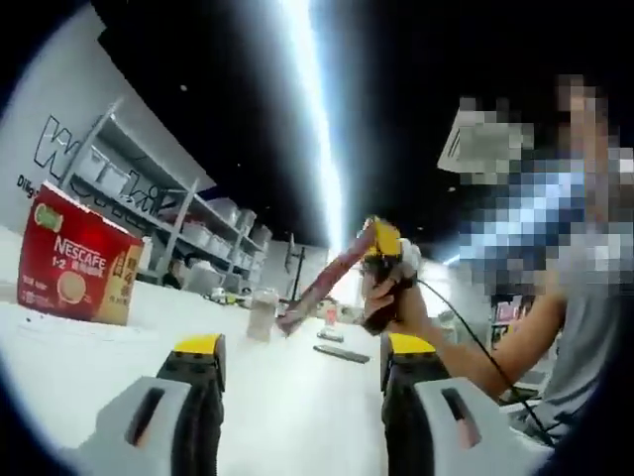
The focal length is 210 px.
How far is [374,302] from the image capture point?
283 mm

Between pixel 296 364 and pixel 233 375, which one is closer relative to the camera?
pixel 233 375

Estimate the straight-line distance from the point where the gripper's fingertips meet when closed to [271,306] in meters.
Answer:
0.482

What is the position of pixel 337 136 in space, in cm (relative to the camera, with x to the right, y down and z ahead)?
(28.3, -110.6, 202.7)

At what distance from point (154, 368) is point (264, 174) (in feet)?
9.761

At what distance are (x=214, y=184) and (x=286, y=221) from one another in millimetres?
1618

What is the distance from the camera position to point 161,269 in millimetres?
1861

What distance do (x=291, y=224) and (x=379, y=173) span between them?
2.327 m

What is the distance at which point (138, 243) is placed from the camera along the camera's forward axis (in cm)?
28.5

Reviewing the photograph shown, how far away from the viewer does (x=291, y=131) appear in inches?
81.35

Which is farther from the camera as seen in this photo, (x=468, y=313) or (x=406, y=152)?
(x=468, y=313)

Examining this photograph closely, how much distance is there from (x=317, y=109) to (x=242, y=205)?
2738 millimetres

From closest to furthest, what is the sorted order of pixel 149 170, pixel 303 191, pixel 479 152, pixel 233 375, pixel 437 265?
pixel 233 375, pixel 479 152, pixel 149 170, pixel 303 191, pixel 437 265

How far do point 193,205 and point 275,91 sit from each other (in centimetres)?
181.4

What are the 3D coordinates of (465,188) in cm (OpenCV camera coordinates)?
(199.7, -66.2, 210.3)

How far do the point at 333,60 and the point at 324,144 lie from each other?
3.194 feet

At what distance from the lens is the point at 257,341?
556 millimetres

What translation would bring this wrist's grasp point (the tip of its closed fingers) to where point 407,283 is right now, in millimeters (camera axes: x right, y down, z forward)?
(142, 11, 150)

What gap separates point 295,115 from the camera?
6.082 feet

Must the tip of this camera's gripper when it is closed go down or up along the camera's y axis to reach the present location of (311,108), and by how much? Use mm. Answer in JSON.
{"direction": "up", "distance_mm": 1318}

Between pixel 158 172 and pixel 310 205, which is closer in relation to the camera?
pixel 158 172

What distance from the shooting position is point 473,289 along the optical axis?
382.9cm

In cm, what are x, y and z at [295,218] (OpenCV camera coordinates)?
(-28.9, -41.2, 399.8)

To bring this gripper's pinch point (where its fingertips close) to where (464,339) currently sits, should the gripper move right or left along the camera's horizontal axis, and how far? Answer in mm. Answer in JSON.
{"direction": "right", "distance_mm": 1370}

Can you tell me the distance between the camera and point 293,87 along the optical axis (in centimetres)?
154.0

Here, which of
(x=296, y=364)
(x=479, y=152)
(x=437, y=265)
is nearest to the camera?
(x=296, y=364)

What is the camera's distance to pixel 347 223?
3.789 metres
